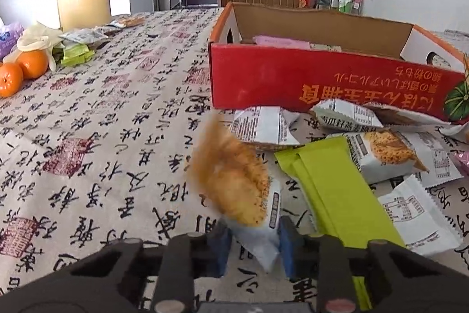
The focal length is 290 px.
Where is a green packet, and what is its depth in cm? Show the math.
Position in the image: (334, 198)
Edge pixels: (313, 214), (367, 184)
Size in pixels = √((367 − 313)² + (214 − 184)²) = 62 px
Actual size ≈ 3.7 cm
Depth = focal length × actual size / size in pixels = 290 × 3.7 / 62 = 17.3 cm
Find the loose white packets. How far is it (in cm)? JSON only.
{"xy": [266, 127], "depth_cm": 23.8}
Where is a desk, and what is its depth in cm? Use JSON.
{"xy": [78, 139], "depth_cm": 23.9}
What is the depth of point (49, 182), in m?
0.194
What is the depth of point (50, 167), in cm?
20.7
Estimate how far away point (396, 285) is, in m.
0.064
